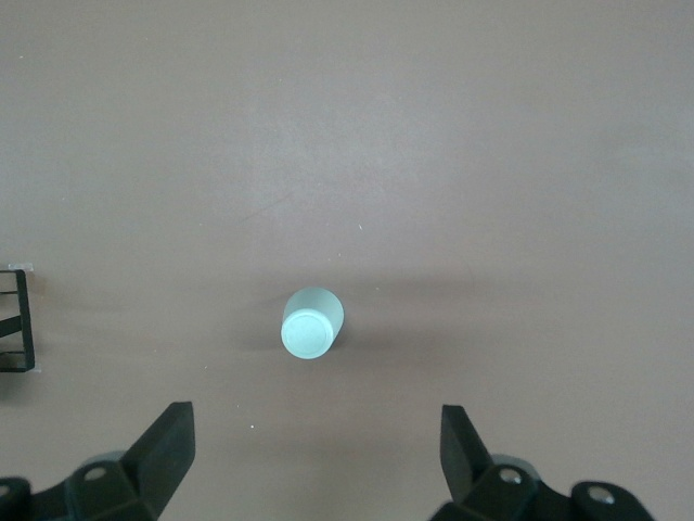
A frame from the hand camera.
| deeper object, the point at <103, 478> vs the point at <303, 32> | the point at <303, 32> |
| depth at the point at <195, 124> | 50.4 cm |
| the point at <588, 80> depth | 49.7 cm |
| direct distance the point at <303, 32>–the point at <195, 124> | 16.8 cm |
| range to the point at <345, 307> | 53.4 cm |
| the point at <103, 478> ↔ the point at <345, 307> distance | 43.3 cm |
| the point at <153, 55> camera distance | 49.4 cm |
